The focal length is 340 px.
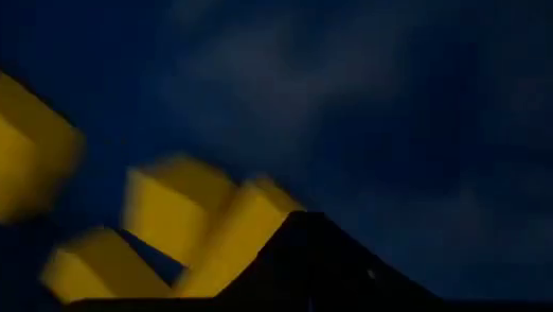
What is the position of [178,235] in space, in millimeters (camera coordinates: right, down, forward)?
(-37, 30, 130)

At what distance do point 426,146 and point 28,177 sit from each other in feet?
0.57

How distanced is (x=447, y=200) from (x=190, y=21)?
0.12 meters

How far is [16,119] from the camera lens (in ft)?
0.49

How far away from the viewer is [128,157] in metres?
0.17

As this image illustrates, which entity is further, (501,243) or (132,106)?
(132,106)

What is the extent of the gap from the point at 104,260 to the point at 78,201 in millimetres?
40

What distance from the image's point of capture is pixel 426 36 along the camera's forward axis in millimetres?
115

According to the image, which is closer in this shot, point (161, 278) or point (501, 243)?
point (501, 243)

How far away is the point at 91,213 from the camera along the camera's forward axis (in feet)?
0.60

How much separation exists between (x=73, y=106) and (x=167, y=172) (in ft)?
0.25

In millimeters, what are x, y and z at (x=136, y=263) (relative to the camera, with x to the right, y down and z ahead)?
(-71, 54, 171)

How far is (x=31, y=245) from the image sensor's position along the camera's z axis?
0.17 m

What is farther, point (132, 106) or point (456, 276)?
point (132, 106)

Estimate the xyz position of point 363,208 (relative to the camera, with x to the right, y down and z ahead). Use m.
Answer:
(0.035, 0.021, 0.136)

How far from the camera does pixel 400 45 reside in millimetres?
118

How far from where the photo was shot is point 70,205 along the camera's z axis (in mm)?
183

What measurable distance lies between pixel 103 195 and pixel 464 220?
168 mm

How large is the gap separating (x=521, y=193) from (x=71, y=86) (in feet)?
0.65

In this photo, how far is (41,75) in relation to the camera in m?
0.17

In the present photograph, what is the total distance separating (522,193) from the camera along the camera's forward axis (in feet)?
0.38
